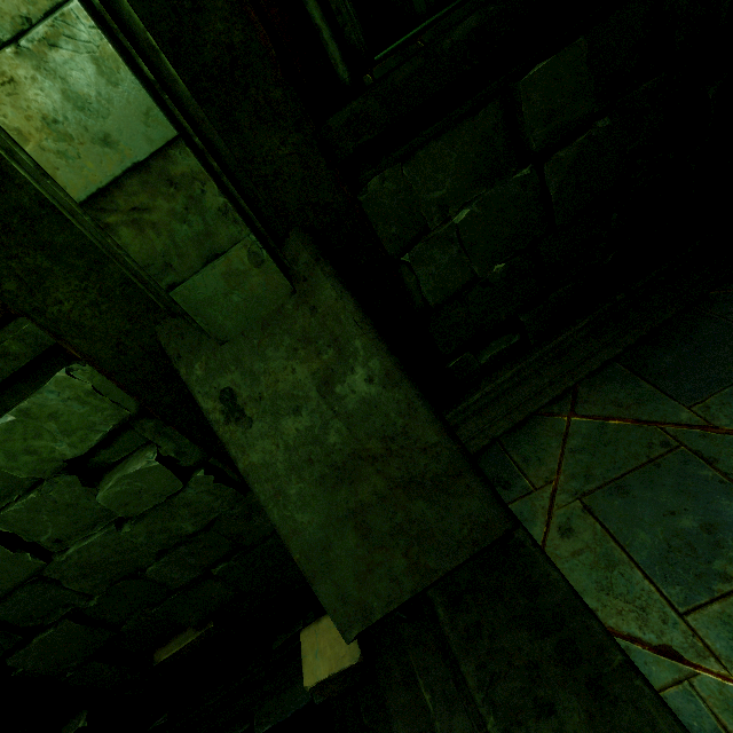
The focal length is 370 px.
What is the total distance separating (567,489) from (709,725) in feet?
3.40

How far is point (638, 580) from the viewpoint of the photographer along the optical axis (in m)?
1.78

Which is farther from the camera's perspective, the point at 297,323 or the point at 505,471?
the point at 505,471

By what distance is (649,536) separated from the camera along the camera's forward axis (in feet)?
6.16

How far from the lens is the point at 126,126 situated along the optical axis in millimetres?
1325

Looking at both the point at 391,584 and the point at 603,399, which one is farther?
the point at 603,399

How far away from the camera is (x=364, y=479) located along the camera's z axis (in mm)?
1702

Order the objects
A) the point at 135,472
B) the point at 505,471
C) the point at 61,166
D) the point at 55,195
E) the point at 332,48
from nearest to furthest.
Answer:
the point at 61,166 < the point at 55,195 < the point at 332,48 < the point at 135,472 < the point at 505,471

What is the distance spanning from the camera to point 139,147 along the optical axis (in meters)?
1.36

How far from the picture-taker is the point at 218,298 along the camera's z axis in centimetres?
171

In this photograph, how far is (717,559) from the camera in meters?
1.70

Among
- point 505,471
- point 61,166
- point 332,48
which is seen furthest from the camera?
point 505,471

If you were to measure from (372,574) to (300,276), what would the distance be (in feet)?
4.72

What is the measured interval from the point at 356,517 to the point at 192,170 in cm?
162

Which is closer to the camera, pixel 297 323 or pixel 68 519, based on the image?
pixel 297 323

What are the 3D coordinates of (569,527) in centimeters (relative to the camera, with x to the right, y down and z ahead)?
(115, 91, 208)

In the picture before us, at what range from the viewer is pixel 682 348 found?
248cm

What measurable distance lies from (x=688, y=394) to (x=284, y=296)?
2482mm

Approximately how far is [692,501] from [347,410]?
1.84 meters

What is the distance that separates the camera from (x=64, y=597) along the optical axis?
257 cm

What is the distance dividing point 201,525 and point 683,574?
2.78 meters

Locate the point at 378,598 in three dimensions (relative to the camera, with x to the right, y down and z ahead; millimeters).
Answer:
(54, 1044, 1650)

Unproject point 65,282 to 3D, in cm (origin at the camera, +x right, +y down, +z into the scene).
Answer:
(-136, -38, 165)
